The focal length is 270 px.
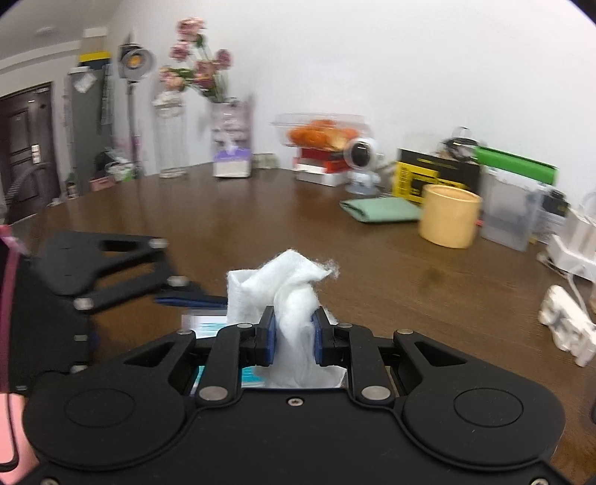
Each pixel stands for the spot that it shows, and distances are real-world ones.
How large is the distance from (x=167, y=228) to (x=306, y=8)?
77.8cm

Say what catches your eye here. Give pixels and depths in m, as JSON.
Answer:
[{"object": "fruit box", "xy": [320, 133], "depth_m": 0.623}, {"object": "yellow cup", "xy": [449, 216], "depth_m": 0.356}, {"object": "crumpled white wipe", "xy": [287, 291], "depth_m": 0.138}, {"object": "green lid", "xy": [516, 165], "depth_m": 0.322}, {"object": "container", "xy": [203, 324], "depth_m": 0.165}, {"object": "green cloth", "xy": [379, 210], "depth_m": 0.458}]

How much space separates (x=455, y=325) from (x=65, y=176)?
132.03 inches

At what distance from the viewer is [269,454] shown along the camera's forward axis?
0.039m

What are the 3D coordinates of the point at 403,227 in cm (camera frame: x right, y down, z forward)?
(18.4, -2.9, 44.0)

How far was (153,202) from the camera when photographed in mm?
594

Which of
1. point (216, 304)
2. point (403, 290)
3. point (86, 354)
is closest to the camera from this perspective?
point (86, 354)

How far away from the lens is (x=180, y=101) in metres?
0.755

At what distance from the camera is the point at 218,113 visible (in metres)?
0.879

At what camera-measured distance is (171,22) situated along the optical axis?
1097 millimetres

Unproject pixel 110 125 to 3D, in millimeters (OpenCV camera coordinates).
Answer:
(-1864, -1214, 2185)

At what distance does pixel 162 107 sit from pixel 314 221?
0.657 m

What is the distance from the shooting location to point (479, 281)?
0.288 m

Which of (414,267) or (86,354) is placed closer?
(86,354)

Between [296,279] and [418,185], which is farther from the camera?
[418,185]

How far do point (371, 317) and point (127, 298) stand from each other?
0.203 metres

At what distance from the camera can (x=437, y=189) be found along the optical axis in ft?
1.329

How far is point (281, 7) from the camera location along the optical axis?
0.677 metres
